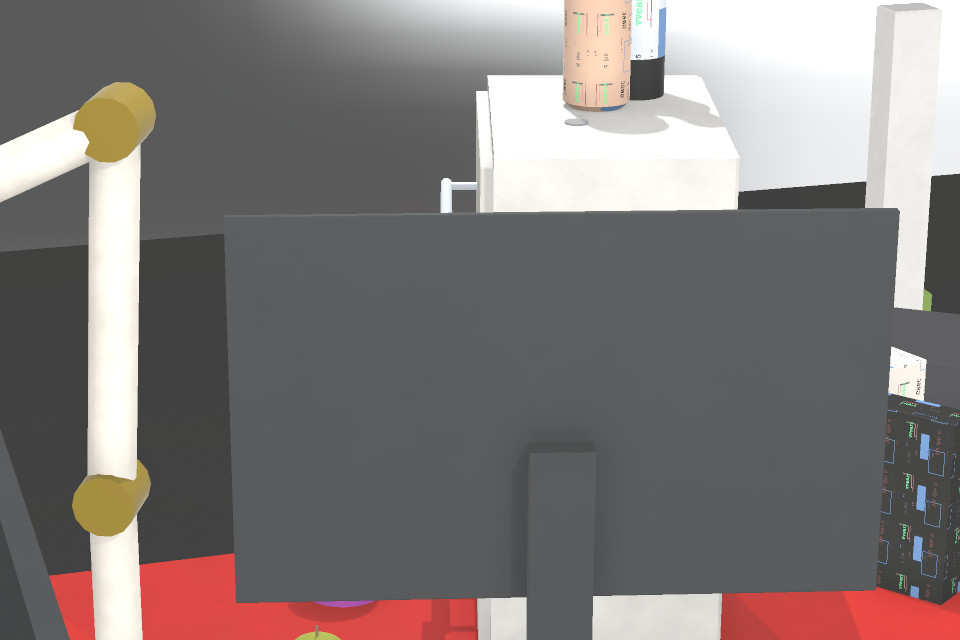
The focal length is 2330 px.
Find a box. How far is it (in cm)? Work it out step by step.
Location: (920, 501)
Endpoints: (917, 598), (929, 403)
Size in the image = sqrt((929 - 917)^2 + (598 - 403)^2) = 195 px
Physical size: about 19.9 cm
Depth = focal length * physical size / size in the image = 2330 * 19.9 / 195 = 237.8 cm
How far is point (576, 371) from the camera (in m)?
1.952
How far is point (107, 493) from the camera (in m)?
2.031
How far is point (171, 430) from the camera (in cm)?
535.1
